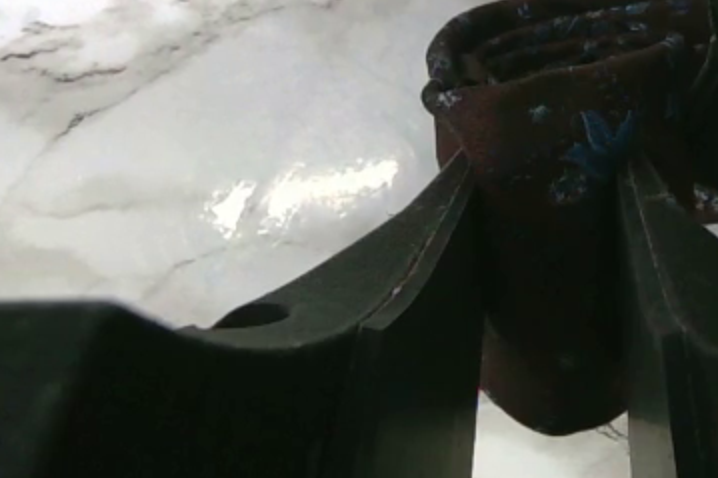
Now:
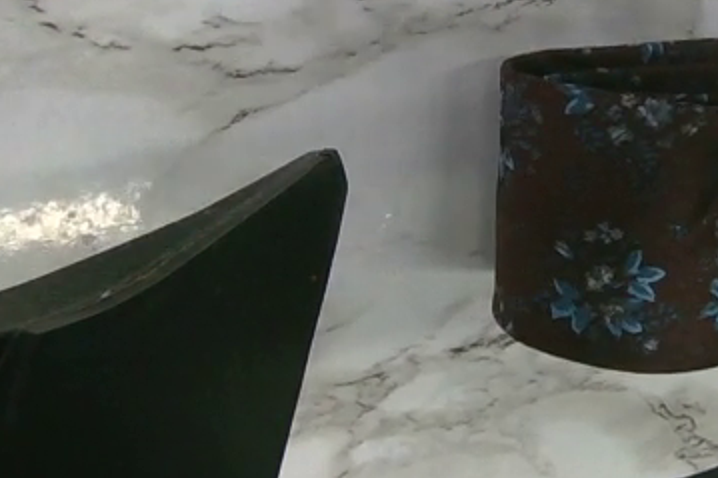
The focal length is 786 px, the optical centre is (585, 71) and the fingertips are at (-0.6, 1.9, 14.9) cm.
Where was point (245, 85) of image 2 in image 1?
[74, 88]
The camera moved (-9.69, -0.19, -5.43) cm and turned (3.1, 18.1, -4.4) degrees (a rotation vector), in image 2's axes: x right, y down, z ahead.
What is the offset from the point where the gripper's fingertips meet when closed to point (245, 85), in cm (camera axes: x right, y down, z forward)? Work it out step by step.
In image 1: (74, 88)
Lens distortion: small
Without the rotation = (74, 88) rotated by (-3.1, -18.1, 4.4) degrees = (-393, 80)
Disparity in x = -393 - 245 = -638 px
Pixels from centre = -393 - 585 = -978 px
Depth = (focal length * move right - pixels from centre * move ahead) / disparity = (786 * (-9.69) - (-978) * (-5.43)) / (-638) = (-7616.34 - 5310.54) / (-638) = -12926.88 / (-638) = 20.3 cm
Right of the camera = (x - centre x) * depth / focal length = (245 - 585) * 20.3 / 786 = -8.8 cm
Down from the camera = (y - centre y) * depth / focal length = (85 - 71) * 20.3 / 786 = 0.4 cm
Offset = (right, down, depth) - fingertips = (-8.8, 0.4, 20.3) - (-0.6, 1.9, 14.9) = (-8.2, -1.5, 5.4) cm
Would the fingertips close on that exact spot? no
